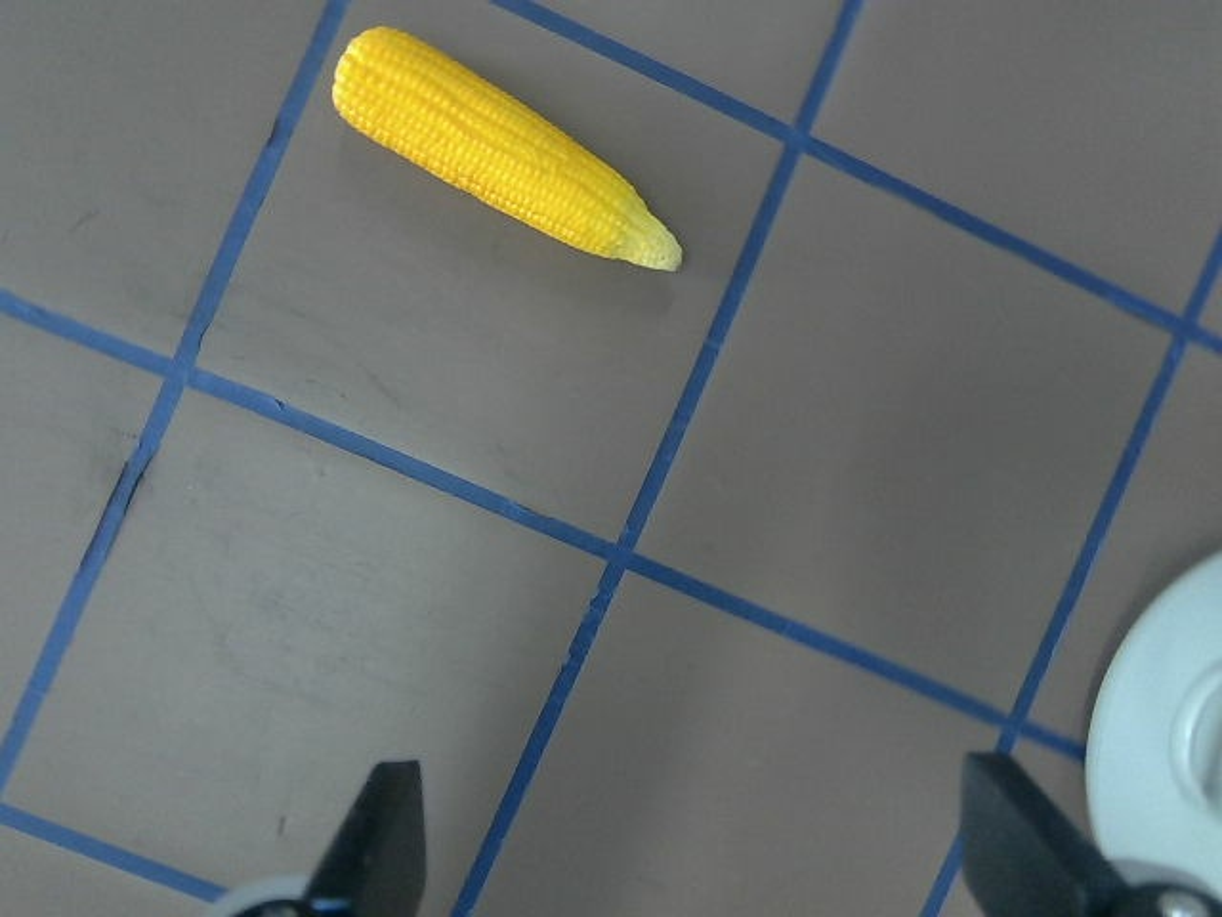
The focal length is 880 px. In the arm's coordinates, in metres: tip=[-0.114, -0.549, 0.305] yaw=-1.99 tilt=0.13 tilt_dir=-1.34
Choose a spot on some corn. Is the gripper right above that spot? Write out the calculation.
Corn: at (409, 96)
Going straight down, the gripper lands at: (580, 556)
Gap right in the picture ≈ -0.078 m
Gap up in the picture ≈ 0.218 m
Picture right, in the arm's axes = (cos(yaw), sin(yaw)) = (cos(-1.99), sin(-1.99)) = (-0.407, -0.913)
Picture up, in the arm's axes = (-sin(yaw), cos(yaw)) = (0.913, -0.407)
Move = gap right × picture right + gap up × picture up = -0.078 × (-0.407, -0.913) + 0.218 × (0.913, -0.407) = (0.231, -0.018) m
New position = tip + move = (-0.114, -0.549) + (0.231, -0.018) = (0.117, -0.567) m
Distance to move = √(0.231² + (-0.018)²) = 0.232 m
Lined up (within 0.02 m)? 0.232 ≥ 0.02, so no
